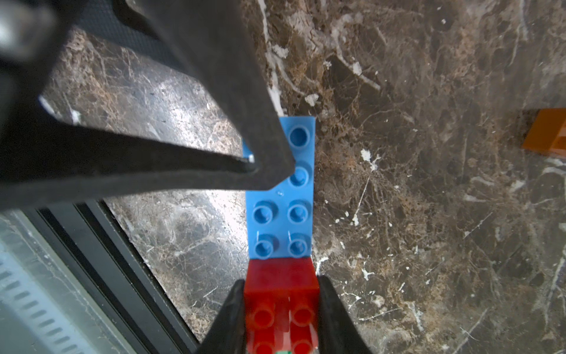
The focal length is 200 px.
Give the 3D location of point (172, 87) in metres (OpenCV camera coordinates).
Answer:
(-0.082, -0.062, 0.148)

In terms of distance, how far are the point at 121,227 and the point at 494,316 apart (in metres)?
0.395

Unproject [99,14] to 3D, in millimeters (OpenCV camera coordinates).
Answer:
(-70, -57, 75)

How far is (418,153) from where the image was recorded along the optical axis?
0.170 metres

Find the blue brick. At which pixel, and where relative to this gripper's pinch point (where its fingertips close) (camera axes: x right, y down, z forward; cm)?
[285,214], offset (0.1, -3.4, -0.2)

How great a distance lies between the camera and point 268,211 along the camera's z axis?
9.0cm

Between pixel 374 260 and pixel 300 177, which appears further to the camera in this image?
pixel 374 260

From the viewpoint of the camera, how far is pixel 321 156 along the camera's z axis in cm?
16.7

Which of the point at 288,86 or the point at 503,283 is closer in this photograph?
the point at 288,86

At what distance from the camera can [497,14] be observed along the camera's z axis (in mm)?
148

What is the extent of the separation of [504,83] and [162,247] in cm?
31.8

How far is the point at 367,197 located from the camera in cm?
17.8

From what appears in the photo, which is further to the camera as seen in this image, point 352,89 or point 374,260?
point 374,260

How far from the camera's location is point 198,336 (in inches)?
8.12

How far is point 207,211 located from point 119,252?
8.9 cm

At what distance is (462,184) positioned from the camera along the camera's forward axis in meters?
0.180

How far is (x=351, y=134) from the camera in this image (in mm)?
163

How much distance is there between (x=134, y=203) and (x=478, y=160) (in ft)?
0.989
